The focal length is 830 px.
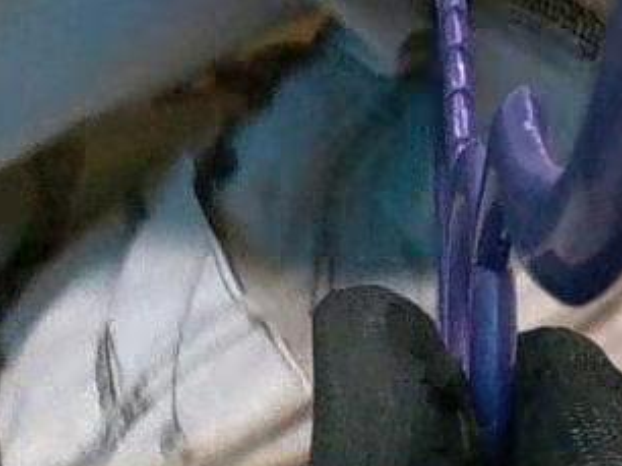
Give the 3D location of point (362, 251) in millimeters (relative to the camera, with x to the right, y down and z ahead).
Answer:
(16, 6, 240)

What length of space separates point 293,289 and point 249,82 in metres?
0.08

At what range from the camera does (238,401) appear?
208mm

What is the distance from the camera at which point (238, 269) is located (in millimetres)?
238

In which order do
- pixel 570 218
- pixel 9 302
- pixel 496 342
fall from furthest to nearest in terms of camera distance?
1. pixel 9 302
2. pixel 496 342
3. pixel 570 218

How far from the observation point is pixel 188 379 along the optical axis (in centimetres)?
21.9

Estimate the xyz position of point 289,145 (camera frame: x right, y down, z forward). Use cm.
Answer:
(-0.6, -2.6, 25.7)

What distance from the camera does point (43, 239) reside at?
0.987 feet

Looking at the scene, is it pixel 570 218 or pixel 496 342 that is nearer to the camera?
pixel 570 218

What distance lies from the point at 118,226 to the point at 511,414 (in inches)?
8.85

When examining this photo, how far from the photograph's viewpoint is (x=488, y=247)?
0.08 m

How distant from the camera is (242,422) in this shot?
0.20 m

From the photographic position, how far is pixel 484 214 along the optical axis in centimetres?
8.1

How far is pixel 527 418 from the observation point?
0.07 meters

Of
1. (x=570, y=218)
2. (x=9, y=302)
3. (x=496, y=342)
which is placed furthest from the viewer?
(x=9, y=302)

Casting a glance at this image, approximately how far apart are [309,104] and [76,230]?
0.10 meters

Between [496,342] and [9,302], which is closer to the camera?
[496,342]

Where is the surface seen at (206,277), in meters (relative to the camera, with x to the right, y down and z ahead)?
(-0.029, 0.013, 0.239)

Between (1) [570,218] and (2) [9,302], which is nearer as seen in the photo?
(1) [570,218]

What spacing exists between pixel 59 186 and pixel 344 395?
0.782ft

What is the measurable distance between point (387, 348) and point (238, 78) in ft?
0.68

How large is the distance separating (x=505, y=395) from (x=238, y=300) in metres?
0.16

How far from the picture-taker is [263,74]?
27.0 cm
